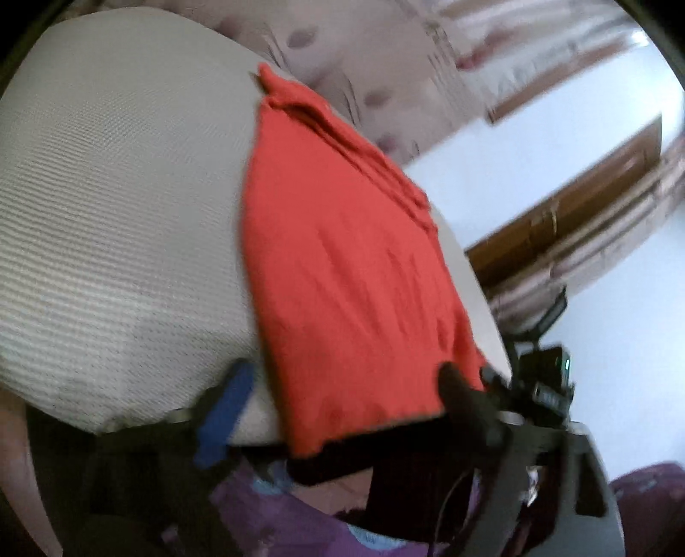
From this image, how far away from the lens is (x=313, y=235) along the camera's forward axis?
177 mm

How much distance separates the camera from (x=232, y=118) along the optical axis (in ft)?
0.608

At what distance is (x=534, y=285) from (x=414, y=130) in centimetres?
101.8

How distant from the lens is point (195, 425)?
0.061 metres

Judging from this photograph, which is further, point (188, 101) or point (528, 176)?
point (528, 176)

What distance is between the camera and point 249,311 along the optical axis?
0.386 ft

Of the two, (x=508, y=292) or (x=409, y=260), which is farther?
(x=508, y=292)

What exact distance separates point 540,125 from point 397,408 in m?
0.949

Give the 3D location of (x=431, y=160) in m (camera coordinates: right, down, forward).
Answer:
(0.262, -0.378, 0.684)

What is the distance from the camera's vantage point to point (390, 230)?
305 millimetres

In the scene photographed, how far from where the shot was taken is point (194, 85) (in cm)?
16.3

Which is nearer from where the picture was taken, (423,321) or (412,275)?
(423,321)

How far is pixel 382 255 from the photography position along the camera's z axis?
0.812ft

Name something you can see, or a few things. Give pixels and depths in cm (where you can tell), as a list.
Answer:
- red garment [351,265]: 18.8 cm
- checked table [107,214]

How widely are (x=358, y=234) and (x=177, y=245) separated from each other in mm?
157

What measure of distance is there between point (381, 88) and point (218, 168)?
1.736 ft

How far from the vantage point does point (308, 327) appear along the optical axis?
5.20 inches

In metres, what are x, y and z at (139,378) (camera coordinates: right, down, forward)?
(-0.069, 0.030, 0.066)
